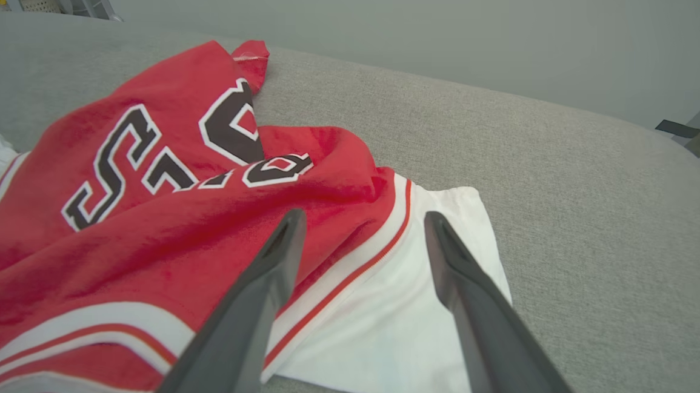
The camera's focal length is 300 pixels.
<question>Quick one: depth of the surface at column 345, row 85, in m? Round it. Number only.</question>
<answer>0.29</answer>
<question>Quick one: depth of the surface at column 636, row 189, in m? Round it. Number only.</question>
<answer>0.24</answer>
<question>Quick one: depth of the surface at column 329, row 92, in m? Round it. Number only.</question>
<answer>0.28</answer>
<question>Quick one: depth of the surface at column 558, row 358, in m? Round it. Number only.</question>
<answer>0.15</answer>
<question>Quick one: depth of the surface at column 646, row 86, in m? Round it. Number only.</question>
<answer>0.42</answer>
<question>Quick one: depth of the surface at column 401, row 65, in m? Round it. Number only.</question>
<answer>0.50</answer>
